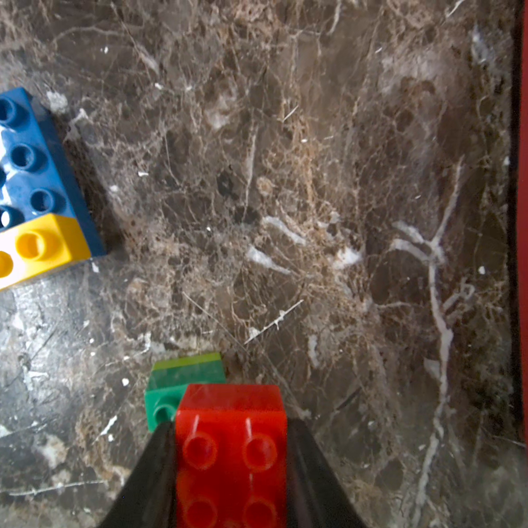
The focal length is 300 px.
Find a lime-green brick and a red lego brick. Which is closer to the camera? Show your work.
Lime-green brick: at (175, 374), depth ≈ 12.6 cm
Red lego brick: at (231, 418), depth ≈ 8.4 cm
Compare the depths: 8.4 < 12.6
Answer: red lego brick
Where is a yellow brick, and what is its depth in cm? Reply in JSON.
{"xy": [44, 243], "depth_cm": 9.2}
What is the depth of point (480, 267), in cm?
16.0
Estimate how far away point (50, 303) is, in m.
0.13
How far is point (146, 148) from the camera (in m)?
0.14
